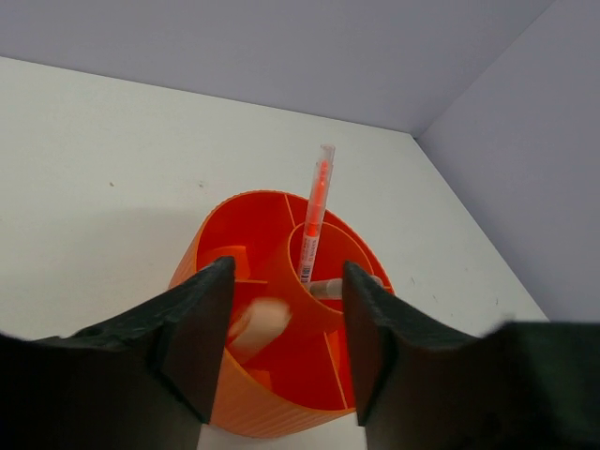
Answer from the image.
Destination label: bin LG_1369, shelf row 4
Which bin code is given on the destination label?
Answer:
The bin code on the label is LG_1369.
Give me the fingertip distance to the orange tub at (234, 412). A rough figure will do. Don't use digits.
Answer:
Ten centimetres.
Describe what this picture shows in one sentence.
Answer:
A dark two-fingered gripper is positioned over an orange divided container on a white surface, with a slim clear-and-orange stick standing up in one of its compartments.
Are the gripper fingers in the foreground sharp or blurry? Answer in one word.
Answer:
Blurry
Is the upright pen at (314, 217) less than 9.5 centimetres from the gripper's fingertips?
Answer:
Yes.
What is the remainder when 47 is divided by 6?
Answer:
The remainder is 5, since 6 times 7 is 42.
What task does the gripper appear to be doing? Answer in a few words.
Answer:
Reaching for items in a container
